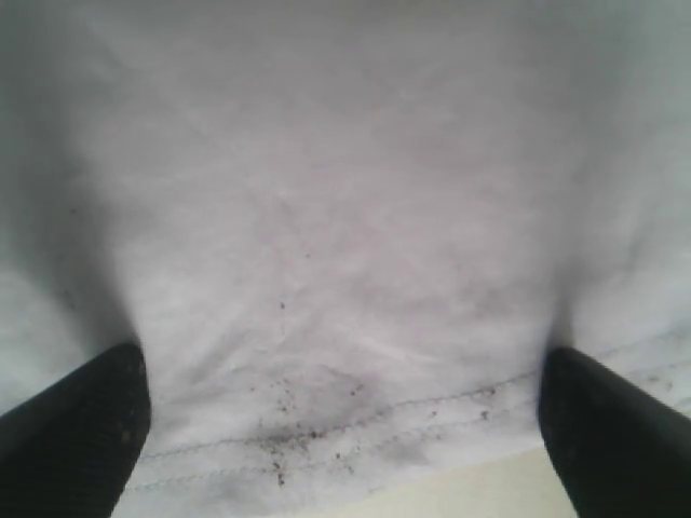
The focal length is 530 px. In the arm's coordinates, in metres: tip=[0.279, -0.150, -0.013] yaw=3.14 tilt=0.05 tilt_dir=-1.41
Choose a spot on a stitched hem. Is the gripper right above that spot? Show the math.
Stitched hem: at (356, 426)
Going straight down, the gripper lands at: (341, 379)
Gap right in the picture ≈ 0.004 m
Gap up in the picture ≈ -0.011 m
Picture right, in the arm's axes = (cos(yaw), sin(yaw)) = (cos(3.14), sin(3.14)) = (-1.000, 0.002)
Picture up, in the arm's axes = (-sin(yaw), cos(yaw)) = (-0.002, -1.000)
Move = gap right * picture right + gap up * picture up = 0.004 * (-1.000, 0.002) + (-0.011) * (-0.002, -1.000) = (-0.004, 0.011) m
Goal = tip + move = (0.279, -0.150) + (-0.004, 0.011) = (0.275, -0.139) m
Length of the move = sqrt((-0.004)^2 + 0.011^2) = 0.012 m
Lined up (within 0.02 m)? 0.012 < 0.02, so yes
